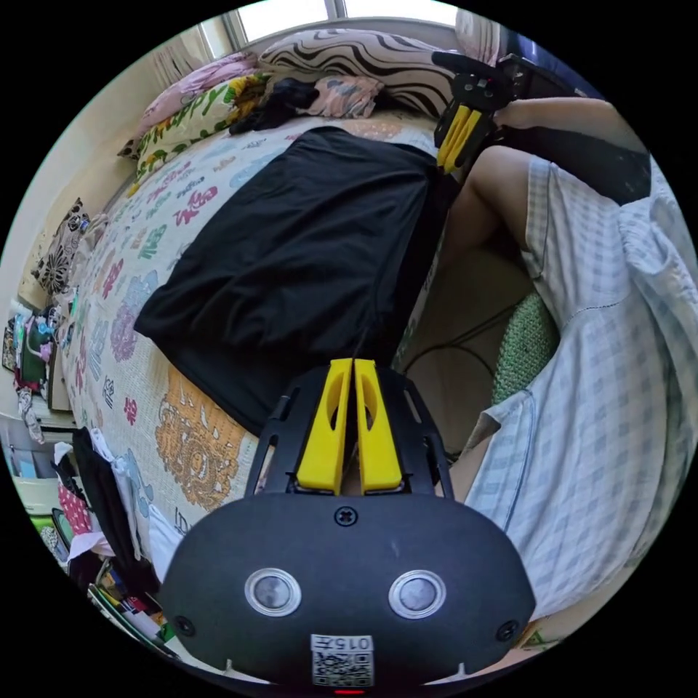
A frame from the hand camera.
I need to know: is point (307, 226) over 11 cm from the camera? (yes/no)
yes
At what distance from the camera does point (322, 357) appear? Tell me briefly.
Roughly 22.7 cm.
what is distance of point (190, 388) to the camera
Answer in a sentence.
I'd say 24.5 cm.
